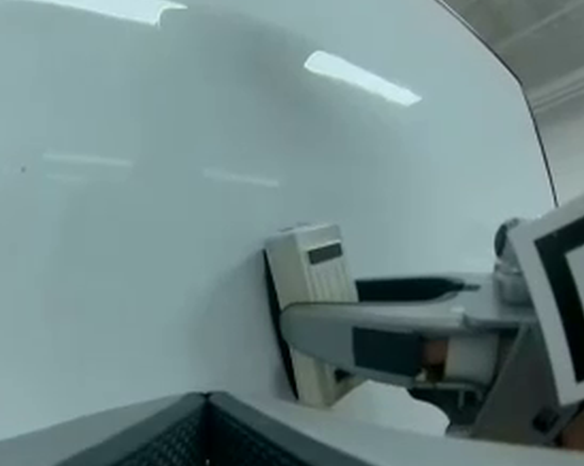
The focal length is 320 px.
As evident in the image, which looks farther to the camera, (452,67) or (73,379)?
(452,67)

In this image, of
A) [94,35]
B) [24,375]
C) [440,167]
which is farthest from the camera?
[440,167]

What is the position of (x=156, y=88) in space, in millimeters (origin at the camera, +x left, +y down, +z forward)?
(94, -108, 207)

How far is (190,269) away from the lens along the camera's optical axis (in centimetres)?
20.2

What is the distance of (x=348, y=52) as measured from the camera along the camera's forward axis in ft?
1.174

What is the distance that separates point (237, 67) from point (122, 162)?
0.137 metres

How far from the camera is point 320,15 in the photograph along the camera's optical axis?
0.346 meters

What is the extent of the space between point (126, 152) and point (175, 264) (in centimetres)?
8.3

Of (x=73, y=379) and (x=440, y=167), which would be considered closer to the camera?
(x=73, y=379)

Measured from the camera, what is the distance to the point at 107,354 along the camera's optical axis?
0.161 meters

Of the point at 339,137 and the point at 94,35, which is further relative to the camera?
the point at 339,137

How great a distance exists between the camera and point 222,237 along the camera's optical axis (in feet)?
0.722

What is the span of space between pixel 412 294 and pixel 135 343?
18.7 cm

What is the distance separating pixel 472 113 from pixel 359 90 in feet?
1.025

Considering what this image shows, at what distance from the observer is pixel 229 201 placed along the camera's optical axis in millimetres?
228

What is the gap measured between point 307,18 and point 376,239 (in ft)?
0.826

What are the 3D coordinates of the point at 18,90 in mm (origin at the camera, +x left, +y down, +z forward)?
(169, -95, 146)

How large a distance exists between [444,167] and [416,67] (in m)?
0.156

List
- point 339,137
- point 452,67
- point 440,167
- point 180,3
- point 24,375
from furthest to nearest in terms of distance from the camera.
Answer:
point 452,67, point 440,167, point 339,137, point 180,3, point 24,375

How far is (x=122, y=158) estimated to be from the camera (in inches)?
7.26

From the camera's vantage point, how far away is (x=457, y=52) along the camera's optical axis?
1.933ft

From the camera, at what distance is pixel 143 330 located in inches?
6.96

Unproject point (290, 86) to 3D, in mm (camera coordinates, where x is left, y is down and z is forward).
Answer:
(-4, -136, 288)
